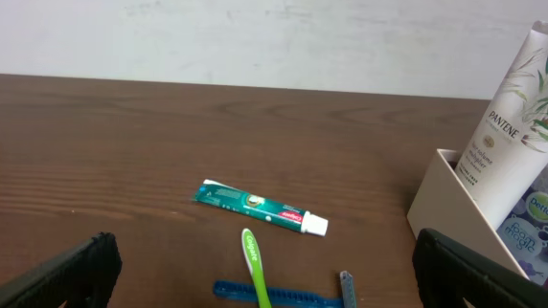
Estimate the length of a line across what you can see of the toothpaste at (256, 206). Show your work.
Actual size ~ 14.0 cm
Edge pixels: (200, 189), (326, 227)
Size in pixels = sqrt((326 - 200)**2 + (227 - 189)**2) = 132 px
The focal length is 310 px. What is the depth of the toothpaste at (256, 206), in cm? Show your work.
Distance = focal length * actual size / size in pixels = 310 * 14.0 / 132 = 32.9 cm
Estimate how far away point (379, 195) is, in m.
0.369
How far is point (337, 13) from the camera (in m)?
0.547
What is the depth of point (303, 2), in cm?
53.6
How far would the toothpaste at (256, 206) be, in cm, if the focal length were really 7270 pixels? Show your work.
Distance = focal length * actual size / size in pixels = 7270 * 14.0 / 132 = 771.1 cm
